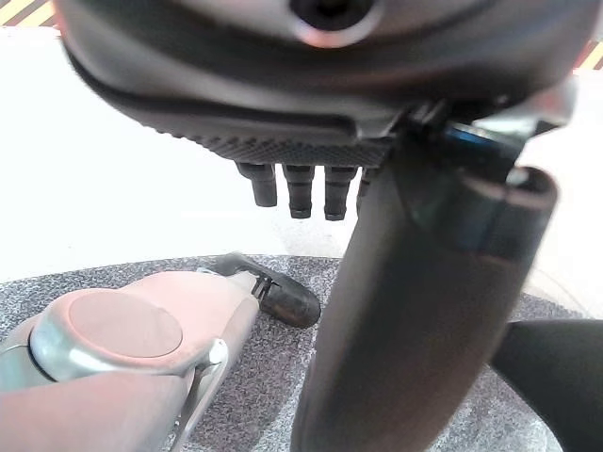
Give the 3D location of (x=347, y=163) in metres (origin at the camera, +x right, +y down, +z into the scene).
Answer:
(0.009, -0.022, 0.082)

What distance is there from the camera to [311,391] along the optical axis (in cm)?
9.0

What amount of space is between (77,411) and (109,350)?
33 millimetres

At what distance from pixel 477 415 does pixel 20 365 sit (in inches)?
25.82

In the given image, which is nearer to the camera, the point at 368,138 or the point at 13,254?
the point at 368,138

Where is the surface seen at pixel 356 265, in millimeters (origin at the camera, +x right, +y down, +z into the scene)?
(10, 6, 68)

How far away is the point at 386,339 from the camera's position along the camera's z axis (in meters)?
0.064

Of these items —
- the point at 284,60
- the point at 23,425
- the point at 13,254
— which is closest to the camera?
the point at 284,60

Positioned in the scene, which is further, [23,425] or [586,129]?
[586,129]

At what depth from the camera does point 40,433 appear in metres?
0.099

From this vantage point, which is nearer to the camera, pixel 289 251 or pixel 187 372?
pixel 187 372

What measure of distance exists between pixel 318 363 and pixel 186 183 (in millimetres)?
493

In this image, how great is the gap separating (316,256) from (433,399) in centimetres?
45.0

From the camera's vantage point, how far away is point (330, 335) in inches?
3.09

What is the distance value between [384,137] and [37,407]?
0.501ft

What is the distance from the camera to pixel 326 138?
2.45 inches

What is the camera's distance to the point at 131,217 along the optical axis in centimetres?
48.7

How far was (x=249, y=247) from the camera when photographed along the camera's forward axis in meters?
0.505

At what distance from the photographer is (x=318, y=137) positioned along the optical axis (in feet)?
0.203

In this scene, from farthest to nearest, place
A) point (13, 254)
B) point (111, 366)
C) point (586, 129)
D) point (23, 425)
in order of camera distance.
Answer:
point (586, 129), point (13, 254), point (111, 366), point (23, 425)

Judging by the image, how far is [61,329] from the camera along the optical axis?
0.455 ft

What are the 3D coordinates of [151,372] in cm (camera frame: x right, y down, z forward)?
(-8.6, 7.0, 15.0)

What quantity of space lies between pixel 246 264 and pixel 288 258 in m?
0.077
